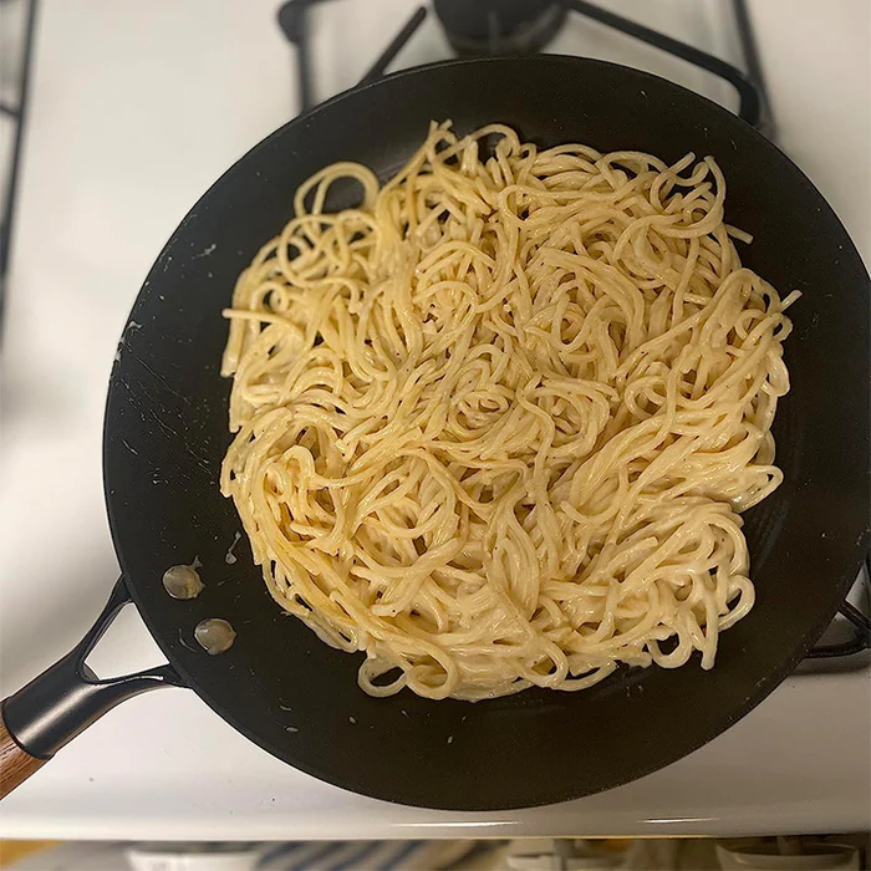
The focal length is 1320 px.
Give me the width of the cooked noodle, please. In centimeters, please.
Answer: 21.9 cm
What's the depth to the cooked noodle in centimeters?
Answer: 49.1 cm
